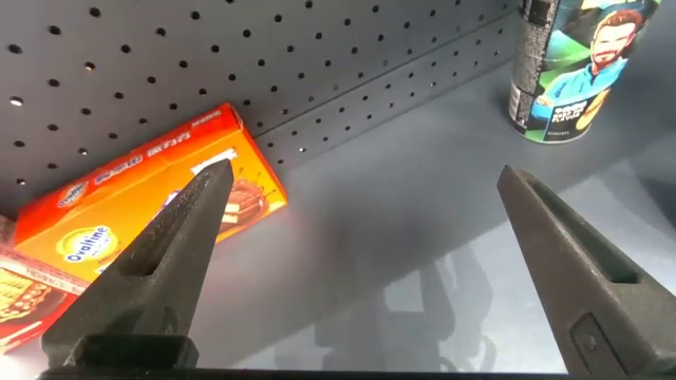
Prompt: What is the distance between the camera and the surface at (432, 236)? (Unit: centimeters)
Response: 27.3 centimeters

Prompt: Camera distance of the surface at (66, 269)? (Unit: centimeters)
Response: 24.0 centimeters

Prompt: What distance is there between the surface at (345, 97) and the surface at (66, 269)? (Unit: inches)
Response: 9.8 inches

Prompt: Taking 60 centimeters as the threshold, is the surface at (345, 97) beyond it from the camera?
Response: no

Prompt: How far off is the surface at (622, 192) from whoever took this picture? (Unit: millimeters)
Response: 267 millimeters

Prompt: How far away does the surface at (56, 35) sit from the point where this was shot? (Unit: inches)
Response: 7.4 inches

